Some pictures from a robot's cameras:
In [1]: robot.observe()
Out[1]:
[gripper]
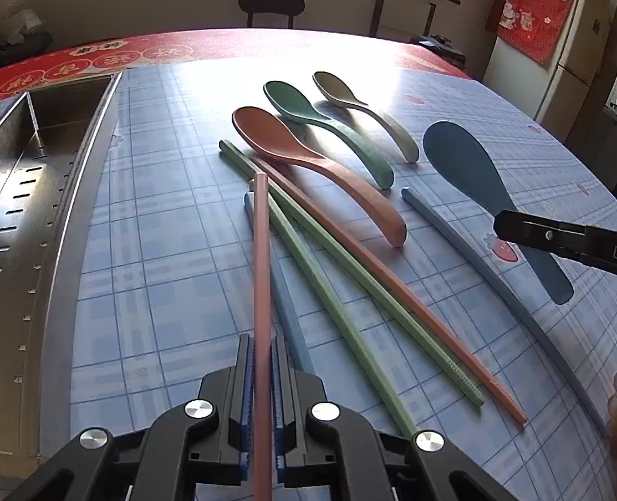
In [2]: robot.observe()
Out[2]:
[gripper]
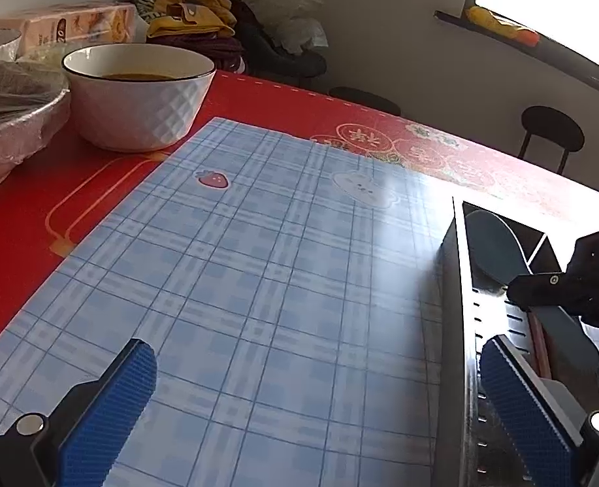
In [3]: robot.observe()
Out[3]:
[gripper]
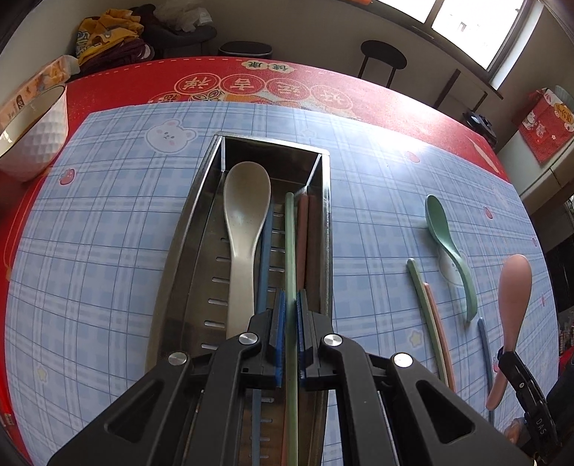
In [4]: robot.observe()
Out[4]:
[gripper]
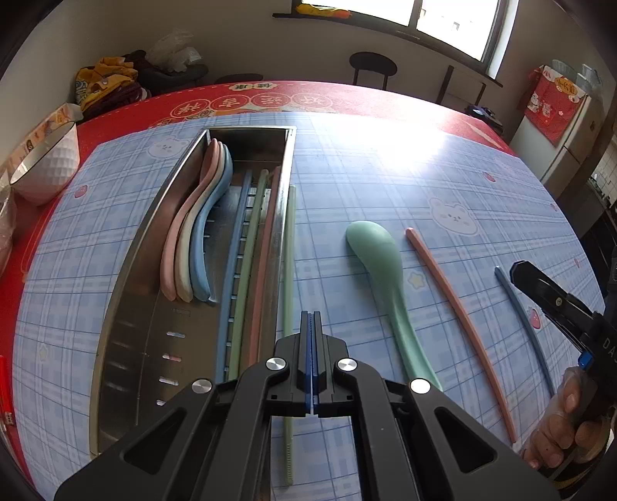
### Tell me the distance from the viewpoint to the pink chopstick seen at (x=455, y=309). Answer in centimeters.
15.8 cm

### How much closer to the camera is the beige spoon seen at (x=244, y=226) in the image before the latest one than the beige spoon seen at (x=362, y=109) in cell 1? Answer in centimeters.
13.0 cm

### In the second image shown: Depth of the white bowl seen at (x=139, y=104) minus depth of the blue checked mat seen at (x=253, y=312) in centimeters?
6.9 cm

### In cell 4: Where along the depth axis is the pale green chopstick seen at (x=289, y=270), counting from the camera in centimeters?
16.6 cm

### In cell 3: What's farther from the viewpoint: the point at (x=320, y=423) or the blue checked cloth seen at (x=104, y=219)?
the blue checked cloth seen at (x=104, y=219)

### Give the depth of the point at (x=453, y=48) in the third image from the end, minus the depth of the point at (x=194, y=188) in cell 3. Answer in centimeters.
97.3 cm

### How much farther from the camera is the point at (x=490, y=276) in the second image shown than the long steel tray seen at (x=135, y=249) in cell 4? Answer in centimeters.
15.5 cm

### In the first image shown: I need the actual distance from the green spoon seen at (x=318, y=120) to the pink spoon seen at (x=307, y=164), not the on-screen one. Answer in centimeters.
6.5 cm

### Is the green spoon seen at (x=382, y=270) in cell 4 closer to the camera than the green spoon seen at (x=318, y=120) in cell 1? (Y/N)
Y

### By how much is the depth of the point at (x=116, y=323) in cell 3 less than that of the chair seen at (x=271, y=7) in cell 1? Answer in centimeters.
90.6 cm

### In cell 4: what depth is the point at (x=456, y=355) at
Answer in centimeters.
13.9 cm

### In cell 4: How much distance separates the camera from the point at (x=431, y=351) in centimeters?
14.1 cm

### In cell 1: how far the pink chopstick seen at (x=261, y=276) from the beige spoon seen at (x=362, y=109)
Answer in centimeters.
21.4 cm

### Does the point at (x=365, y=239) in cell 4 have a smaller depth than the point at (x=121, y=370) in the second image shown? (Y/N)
N

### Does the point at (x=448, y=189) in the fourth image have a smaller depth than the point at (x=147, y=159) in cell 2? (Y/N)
Y

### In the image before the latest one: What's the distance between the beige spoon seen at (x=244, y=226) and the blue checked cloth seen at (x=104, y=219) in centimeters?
13.3 cm

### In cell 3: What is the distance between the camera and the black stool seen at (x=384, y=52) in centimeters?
78.0 cm

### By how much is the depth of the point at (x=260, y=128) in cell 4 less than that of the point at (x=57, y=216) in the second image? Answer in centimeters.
3.7 cm

